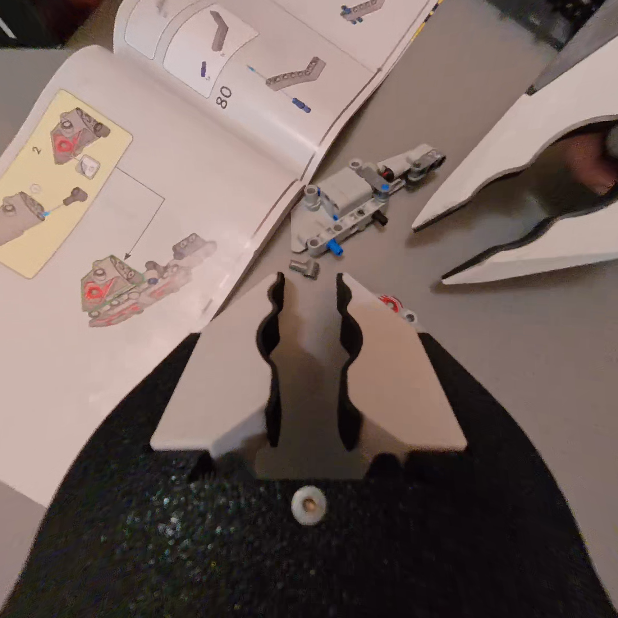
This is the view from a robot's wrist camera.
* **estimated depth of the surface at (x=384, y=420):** 6.9 cm
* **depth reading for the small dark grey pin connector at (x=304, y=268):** 15.7 cm
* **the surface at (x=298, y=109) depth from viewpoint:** 15.5 cm
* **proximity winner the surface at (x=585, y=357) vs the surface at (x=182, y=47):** The surface at (x=182, y=47)
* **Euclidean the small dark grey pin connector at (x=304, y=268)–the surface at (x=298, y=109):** 8.6 cm
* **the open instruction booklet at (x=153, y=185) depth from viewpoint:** 14.4 cm
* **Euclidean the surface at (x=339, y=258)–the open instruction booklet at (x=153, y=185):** 10.3 cm
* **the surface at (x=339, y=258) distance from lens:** 16.6 cm
